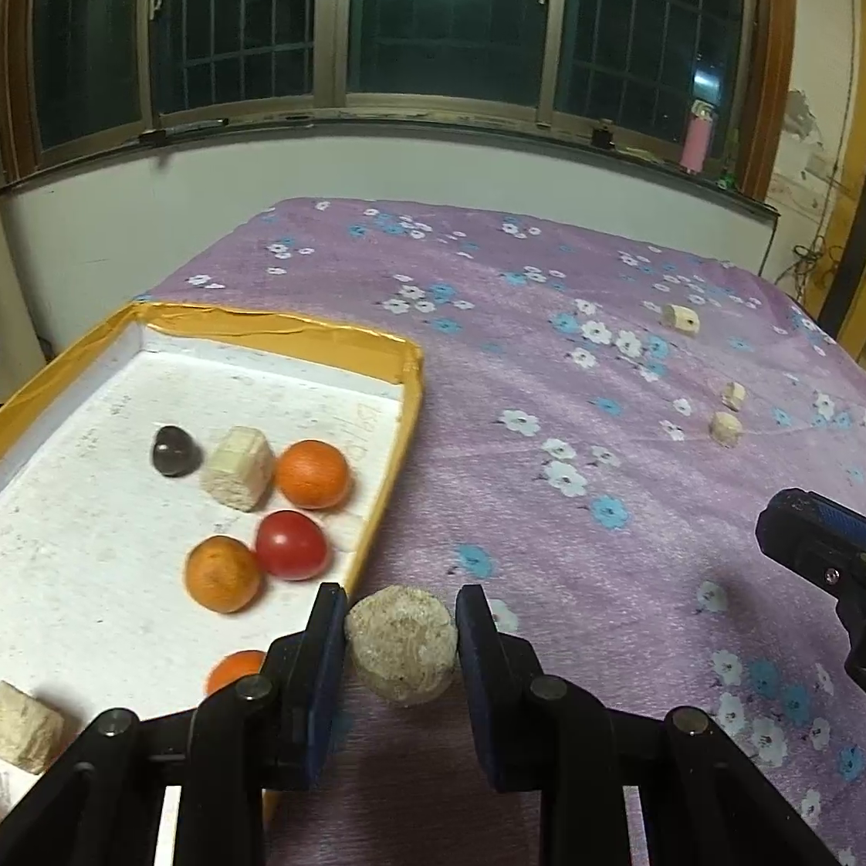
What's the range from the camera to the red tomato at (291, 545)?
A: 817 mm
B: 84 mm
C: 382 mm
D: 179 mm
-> D
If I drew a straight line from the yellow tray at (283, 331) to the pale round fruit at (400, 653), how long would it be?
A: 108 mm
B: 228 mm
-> B
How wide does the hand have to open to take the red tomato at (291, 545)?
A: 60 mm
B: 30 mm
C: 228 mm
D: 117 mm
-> B
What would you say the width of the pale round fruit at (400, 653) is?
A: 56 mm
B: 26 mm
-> B
